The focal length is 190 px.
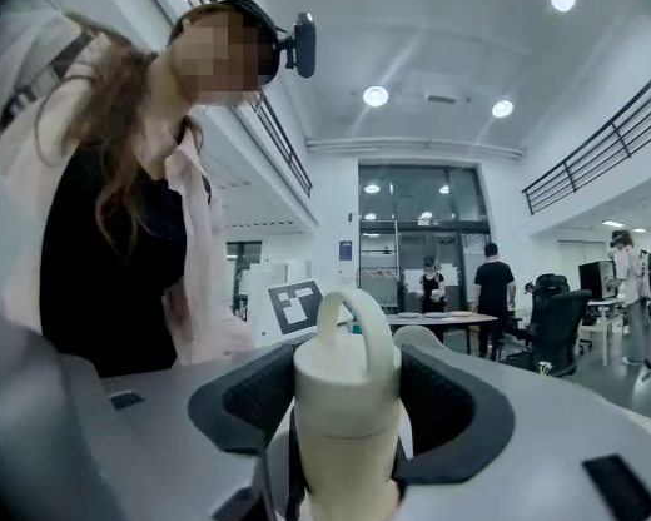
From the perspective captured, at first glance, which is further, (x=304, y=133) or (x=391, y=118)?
(x=304, y=133)

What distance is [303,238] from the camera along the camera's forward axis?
4.835 meters

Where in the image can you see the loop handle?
(356,312)

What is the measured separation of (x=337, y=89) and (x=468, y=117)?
3.366m

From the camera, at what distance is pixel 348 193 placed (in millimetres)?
4716

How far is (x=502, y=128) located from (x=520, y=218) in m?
2.538

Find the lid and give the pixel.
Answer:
[346,392]

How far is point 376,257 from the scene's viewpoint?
14.494 ft

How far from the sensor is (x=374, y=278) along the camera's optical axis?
4.317m

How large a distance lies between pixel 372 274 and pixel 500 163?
16.651ft

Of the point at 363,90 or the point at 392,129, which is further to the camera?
the point at 392,129

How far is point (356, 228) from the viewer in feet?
14.934

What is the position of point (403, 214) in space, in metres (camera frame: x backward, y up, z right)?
(-4.499, 1.176, 1.992)

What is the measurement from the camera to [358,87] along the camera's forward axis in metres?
3.257

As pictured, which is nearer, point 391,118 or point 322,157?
point 391,118

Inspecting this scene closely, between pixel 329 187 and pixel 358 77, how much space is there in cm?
274.5

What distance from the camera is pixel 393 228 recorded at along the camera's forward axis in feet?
14.603

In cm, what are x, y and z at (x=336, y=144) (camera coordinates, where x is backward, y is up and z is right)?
(-462.1, 313.4, 23.2)

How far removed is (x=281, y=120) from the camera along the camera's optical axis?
3.402m
